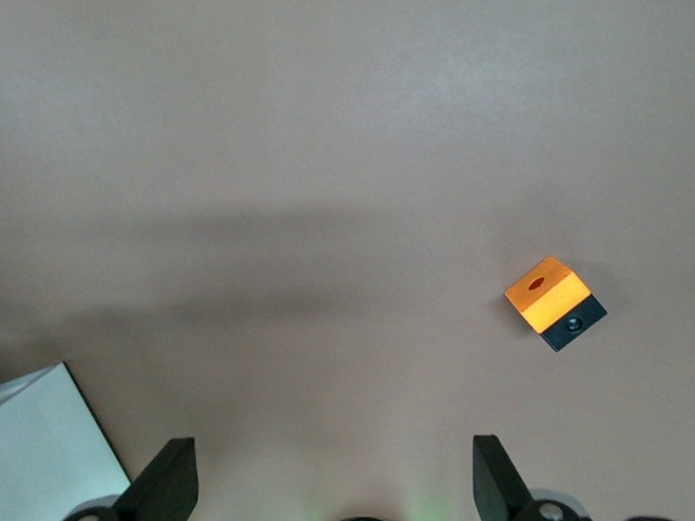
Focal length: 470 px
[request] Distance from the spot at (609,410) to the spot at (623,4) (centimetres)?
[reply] 49.1 centimetres
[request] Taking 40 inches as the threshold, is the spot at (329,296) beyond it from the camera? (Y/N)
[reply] N
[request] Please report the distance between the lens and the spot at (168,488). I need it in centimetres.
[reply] 13.0 centimetres
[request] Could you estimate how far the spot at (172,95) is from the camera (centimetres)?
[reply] 54.4 centimetres
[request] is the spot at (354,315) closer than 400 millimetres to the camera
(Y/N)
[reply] N
